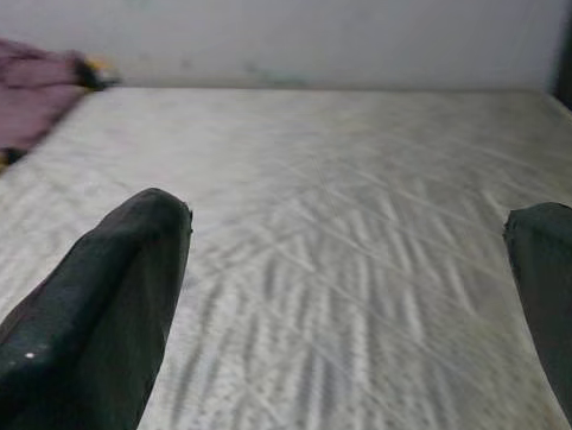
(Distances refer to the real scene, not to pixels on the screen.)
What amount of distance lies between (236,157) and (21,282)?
463mm

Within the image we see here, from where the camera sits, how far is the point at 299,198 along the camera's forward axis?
87.4 centimetres

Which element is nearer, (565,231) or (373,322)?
(565,231)

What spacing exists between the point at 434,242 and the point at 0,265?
665 millimetres

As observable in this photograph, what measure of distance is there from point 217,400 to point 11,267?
412 millimetres

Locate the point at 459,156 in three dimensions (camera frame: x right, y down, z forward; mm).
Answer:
(367, -124, 996)

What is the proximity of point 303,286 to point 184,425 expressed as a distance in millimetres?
242

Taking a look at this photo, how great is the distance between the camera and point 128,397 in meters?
0.08

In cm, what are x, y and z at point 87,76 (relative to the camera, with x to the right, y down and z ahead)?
(-54.3, -37.9, 133.5)

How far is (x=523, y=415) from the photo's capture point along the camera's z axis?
51.0 centimetres

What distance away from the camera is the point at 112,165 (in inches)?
39.57

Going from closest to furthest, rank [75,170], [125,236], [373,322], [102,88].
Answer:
[125,236] < [373,322] < [75,170] < [102,88]

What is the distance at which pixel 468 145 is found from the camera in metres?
1.03

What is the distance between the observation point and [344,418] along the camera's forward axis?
0.51 metres

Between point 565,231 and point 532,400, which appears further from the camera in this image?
point 532,400

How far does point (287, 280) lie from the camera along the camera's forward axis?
0.69 m

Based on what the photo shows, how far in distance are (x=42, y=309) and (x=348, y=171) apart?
0.91m

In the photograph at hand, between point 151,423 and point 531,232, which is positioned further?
point 151,423

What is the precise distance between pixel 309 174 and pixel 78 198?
0.43m

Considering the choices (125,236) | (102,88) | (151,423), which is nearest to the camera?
(125,236)

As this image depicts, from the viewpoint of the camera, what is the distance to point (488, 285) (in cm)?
67.5

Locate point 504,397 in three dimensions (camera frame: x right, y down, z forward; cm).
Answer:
(24.2, 20.1, 52.8)

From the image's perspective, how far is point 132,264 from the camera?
74 millimetres
